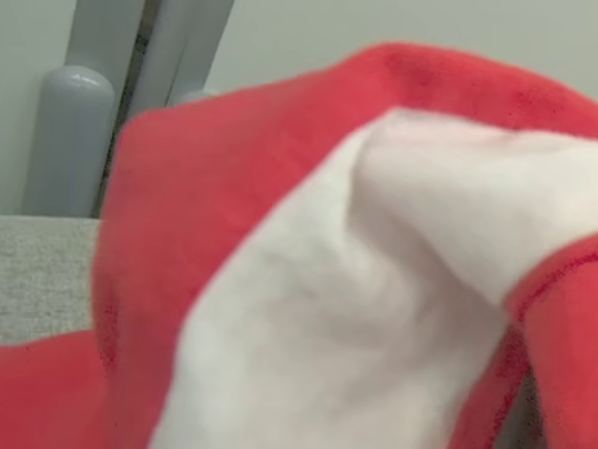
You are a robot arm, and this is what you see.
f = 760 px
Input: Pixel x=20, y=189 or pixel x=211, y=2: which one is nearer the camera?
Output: pixel x=211, y=2
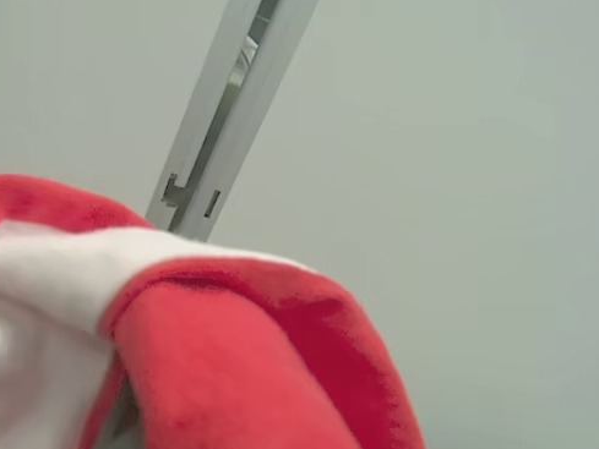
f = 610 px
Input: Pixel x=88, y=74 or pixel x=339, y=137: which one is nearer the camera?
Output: pixel x=88, y=74
